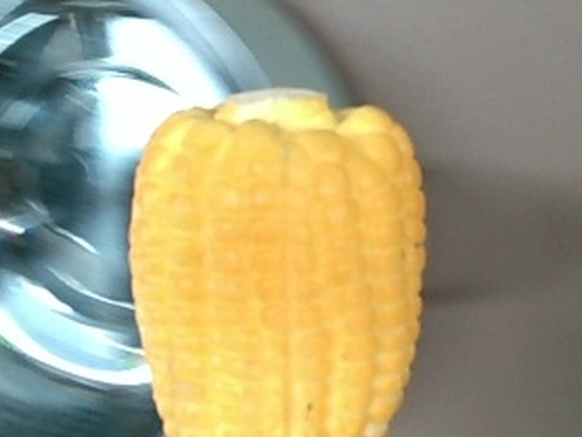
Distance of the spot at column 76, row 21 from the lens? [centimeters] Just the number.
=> 36.4
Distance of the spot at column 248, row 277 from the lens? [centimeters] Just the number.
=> 12.6
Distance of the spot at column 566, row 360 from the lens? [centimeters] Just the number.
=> 41.2
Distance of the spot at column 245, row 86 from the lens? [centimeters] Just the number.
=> 29.1
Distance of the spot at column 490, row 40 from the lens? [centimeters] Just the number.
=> 39.1
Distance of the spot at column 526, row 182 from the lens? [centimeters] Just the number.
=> 40.0
